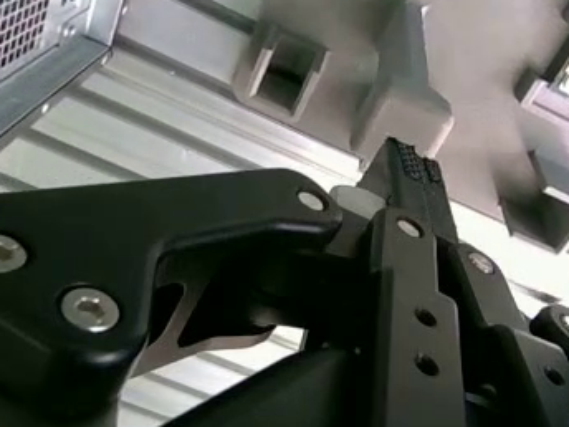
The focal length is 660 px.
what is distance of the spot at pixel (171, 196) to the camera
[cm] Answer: Estimated at 10.1 cm.
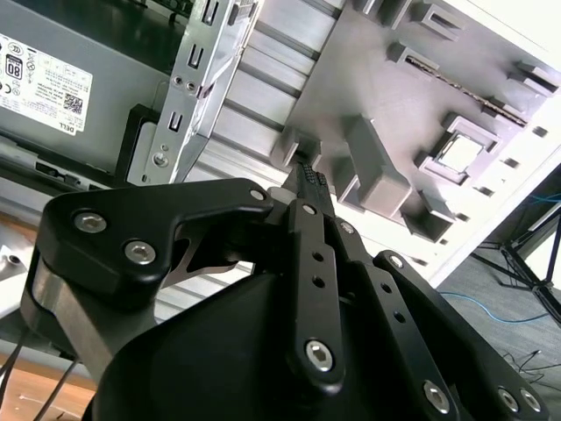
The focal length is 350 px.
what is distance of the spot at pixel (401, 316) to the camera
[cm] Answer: Estimated at 8.6 cm.
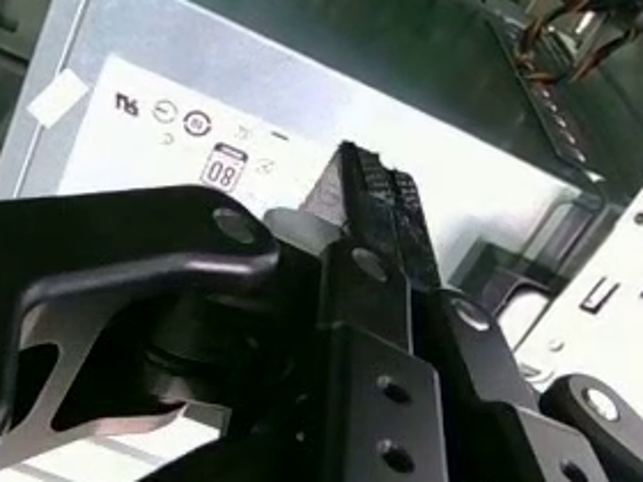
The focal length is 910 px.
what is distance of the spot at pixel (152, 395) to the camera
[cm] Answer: Estimated at 11.1 cm.
